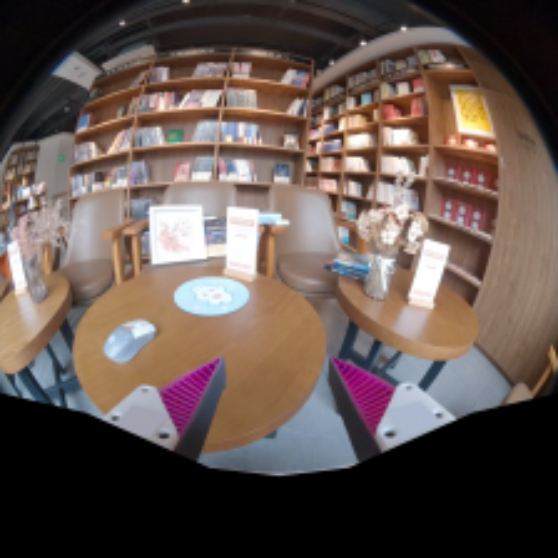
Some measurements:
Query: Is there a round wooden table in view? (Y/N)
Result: Y
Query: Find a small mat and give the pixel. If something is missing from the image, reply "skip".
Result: (210, 297)
